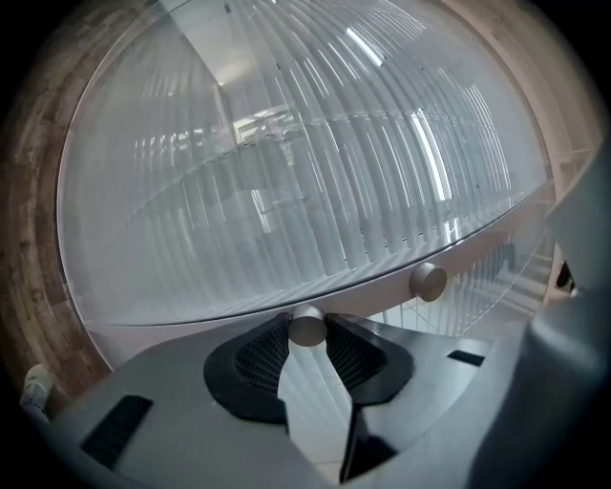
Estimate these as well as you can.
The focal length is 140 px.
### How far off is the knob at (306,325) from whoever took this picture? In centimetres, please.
9.3 centimetres

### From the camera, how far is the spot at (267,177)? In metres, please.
0.113 metres

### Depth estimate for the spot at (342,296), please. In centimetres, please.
10.4 centimetres

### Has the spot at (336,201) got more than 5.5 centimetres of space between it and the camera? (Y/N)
Y

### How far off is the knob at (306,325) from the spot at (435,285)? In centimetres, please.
10.3 centimetres

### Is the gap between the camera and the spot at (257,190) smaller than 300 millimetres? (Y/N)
Y

